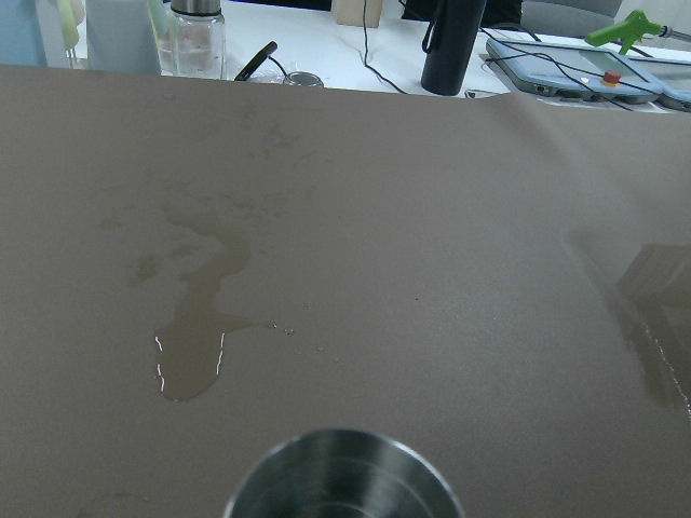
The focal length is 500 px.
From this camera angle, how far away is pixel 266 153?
1.379ft

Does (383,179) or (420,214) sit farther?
(383,179)

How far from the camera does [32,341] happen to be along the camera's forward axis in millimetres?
250

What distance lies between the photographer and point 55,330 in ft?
0.84

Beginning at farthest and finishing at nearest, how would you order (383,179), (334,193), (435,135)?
1. (435,135)
2. (383,179)
3. (334,193)

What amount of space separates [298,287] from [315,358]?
0.06 meters

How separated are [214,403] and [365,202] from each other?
0.662ft

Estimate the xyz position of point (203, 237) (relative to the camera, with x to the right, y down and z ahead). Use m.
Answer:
(-0.093, -0.016, 0.328)

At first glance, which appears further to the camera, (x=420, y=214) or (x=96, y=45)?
(x=96, y=45)

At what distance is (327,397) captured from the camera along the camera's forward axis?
25.1 cm

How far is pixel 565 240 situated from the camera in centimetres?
38.8

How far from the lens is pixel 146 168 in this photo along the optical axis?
37.8 cm

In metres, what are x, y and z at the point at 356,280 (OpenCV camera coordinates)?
(0.007, 0.011, 0.319)

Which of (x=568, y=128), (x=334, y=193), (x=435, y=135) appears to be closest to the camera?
(x=334, y=193)

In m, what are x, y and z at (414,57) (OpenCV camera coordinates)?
(0.132, -0.398, 0.978)

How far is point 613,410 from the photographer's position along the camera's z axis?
271 mm

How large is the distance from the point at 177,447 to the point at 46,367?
79 mm

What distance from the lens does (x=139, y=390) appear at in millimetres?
239

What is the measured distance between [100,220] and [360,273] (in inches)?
6.77

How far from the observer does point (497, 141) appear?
0.50 m

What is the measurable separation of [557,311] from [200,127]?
0.32 m

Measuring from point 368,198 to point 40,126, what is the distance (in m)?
0.27
